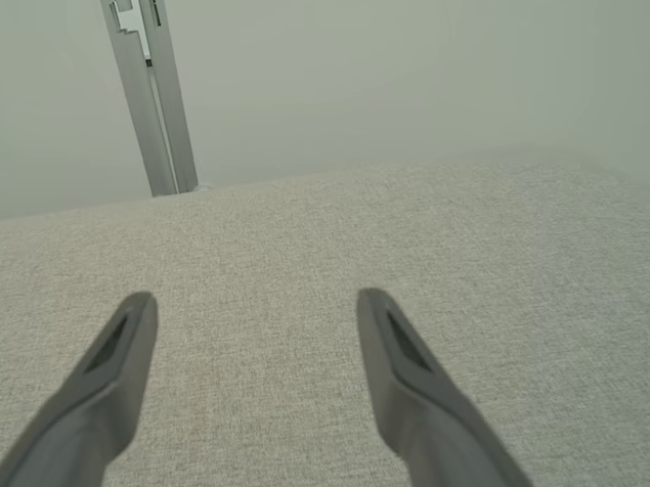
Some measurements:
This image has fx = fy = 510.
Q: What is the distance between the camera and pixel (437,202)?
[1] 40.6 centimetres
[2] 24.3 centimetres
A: [1] 40.6 centimetres
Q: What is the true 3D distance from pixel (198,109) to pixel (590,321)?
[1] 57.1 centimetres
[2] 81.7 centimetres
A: [1] 57.1 centimetres
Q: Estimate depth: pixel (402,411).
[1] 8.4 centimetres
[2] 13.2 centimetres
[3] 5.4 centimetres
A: [1] 8.4 centimetres
